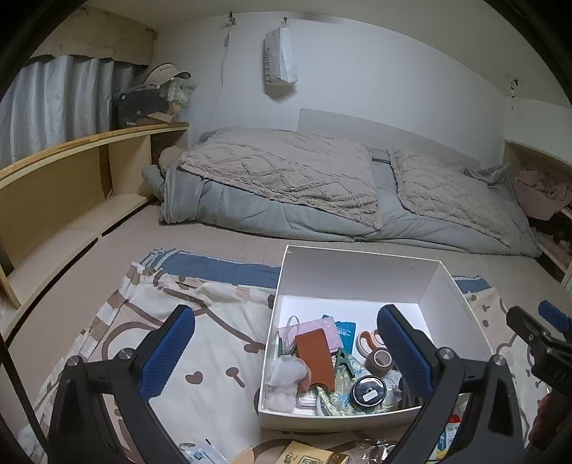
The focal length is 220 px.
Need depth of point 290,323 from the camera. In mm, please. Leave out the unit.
361

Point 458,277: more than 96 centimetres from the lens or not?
Nope

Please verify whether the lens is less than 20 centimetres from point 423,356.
Yep

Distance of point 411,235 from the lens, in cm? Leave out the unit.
68.5

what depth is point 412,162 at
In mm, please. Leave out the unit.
776

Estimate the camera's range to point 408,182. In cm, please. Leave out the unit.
74.1

